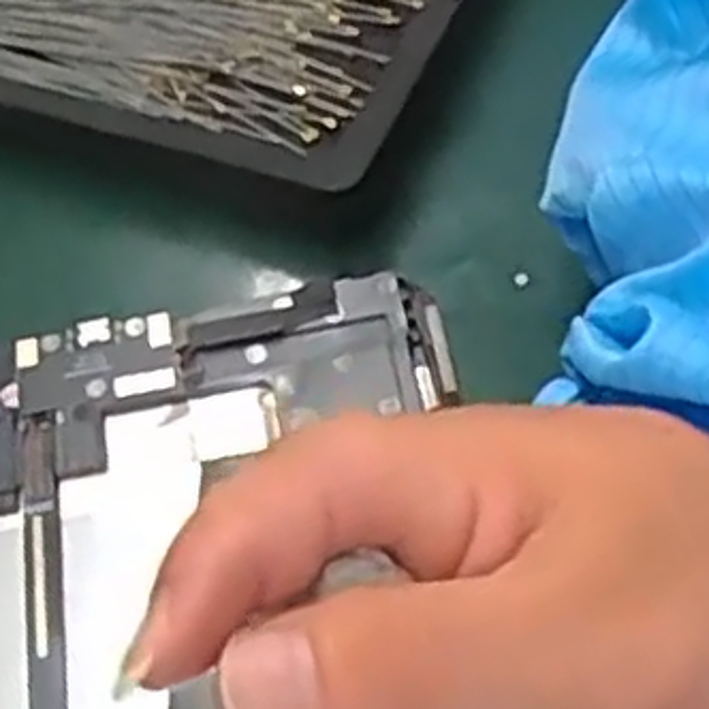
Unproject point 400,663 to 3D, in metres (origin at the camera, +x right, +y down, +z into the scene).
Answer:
(0.006, 0.041, 0.176)

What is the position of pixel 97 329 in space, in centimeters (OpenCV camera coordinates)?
(-5.9, -0.6, 30.2)

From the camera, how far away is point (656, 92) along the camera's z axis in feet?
0.902

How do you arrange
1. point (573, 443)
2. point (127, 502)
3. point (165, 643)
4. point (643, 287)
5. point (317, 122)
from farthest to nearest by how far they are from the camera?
point (317, 122) > point (127, 502) > point (643, 287) > point (573, 443) > point (165, 643)

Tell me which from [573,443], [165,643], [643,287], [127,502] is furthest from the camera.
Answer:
[127,502]

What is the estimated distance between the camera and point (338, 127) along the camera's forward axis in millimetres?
354

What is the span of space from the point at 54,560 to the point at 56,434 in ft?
0.100

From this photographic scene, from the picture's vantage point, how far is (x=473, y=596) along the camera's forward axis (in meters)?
0.181

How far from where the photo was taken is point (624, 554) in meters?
0.183

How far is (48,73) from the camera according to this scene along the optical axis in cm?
37.3

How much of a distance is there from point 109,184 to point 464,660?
0.704 ft

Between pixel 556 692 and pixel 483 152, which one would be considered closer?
pixel 556 692

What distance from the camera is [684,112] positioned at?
264 millimetres

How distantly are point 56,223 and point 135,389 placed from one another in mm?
98

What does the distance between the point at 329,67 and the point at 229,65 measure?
28 mm

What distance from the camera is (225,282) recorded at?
1.226 feet

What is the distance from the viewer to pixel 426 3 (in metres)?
0.377

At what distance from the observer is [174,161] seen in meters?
0.342

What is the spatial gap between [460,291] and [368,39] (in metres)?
0.087

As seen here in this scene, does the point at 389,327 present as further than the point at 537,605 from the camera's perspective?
Yes

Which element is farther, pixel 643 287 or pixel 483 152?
pixel 483 152

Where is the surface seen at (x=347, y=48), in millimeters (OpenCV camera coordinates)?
(-2, -88, 372)

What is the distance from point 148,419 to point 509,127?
0.147m
